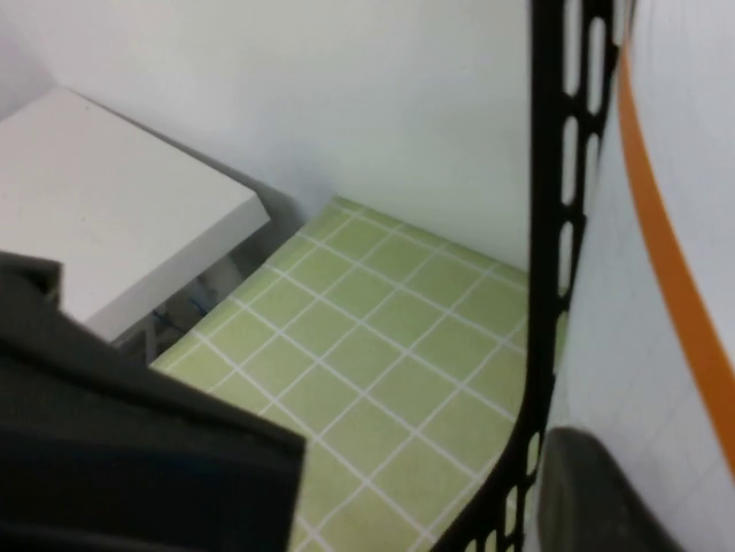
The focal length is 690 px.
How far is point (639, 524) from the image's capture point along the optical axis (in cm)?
8.1

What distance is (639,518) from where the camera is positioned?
83mm

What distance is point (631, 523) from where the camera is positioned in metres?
0.081

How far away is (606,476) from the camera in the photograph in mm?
93
